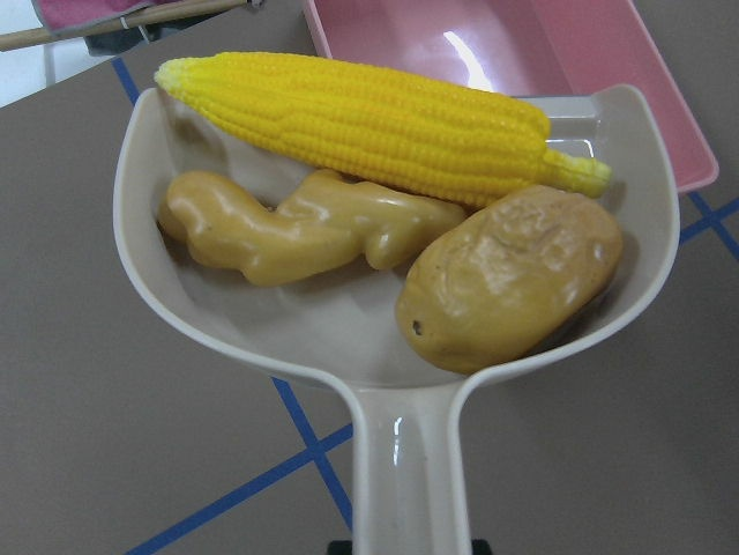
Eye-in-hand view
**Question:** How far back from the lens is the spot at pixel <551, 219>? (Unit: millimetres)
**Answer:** 162 millimetres.

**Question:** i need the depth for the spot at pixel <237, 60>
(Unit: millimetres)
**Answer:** 194 millimetres.

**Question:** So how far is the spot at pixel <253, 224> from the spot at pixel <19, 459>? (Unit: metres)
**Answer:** 0.344 metres.

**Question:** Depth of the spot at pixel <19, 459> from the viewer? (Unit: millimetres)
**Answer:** 396 millimetres.

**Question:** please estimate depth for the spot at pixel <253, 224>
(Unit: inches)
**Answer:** 7.1 inches.

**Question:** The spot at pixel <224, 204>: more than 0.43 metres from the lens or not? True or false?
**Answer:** False.

